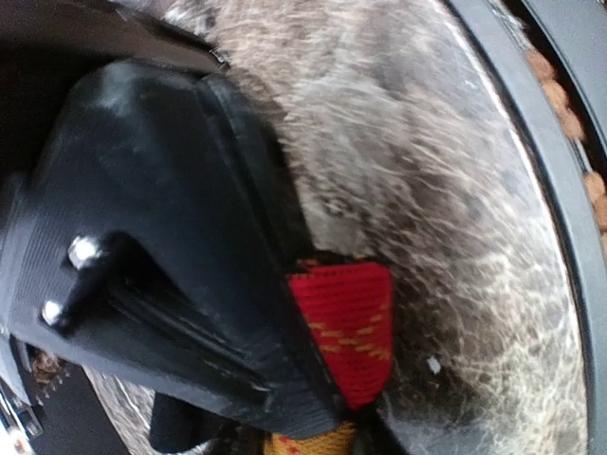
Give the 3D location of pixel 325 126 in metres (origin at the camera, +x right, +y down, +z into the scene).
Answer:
(0.008, -0.028, 0.085)

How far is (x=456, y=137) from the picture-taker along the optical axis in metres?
0.069

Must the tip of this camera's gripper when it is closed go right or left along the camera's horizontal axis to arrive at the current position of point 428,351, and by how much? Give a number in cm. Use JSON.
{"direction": "right", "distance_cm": 3.4}

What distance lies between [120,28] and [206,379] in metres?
0.067

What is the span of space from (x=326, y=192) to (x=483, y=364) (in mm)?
64

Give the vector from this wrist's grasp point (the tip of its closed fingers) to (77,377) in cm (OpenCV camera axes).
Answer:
(-18.0, 6.7, 11.2)

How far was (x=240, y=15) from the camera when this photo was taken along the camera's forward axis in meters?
0.091

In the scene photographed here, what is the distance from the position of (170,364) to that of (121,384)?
0.163 metres

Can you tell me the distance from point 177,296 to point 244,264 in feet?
0.138

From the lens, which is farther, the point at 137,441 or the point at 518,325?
the point at 137,441

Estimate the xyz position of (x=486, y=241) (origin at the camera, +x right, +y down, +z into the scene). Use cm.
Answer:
(4.6, 0.3, 6.9)

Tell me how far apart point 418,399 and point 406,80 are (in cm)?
8.9

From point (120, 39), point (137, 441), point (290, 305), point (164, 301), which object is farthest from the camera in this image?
point (137, 441)

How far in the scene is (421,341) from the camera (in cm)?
8.1

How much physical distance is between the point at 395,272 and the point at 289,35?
0.074m

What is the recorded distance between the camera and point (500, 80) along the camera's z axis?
61mm

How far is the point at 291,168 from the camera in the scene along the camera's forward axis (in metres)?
0.092

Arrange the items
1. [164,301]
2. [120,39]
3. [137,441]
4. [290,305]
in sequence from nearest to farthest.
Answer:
[120,39]
[290,305]
[164,301]
[137,441]

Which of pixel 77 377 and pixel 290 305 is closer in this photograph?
pixel 290 305

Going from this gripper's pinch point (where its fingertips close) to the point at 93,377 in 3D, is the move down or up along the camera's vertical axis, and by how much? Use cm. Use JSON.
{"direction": "down", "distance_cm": 6.4}

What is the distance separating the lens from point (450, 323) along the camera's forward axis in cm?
7.6

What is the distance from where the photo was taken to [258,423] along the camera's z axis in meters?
0.065

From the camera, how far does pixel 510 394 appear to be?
69 mm

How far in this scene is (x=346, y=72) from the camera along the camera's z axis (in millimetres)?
79

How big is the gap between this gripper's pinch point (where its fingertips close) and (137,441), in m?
0.191

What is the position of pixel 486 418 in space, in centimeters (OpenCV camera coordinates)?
(5.6, 5.6, 7.3)

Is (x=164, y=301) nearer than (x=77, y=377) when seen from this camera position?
Yes
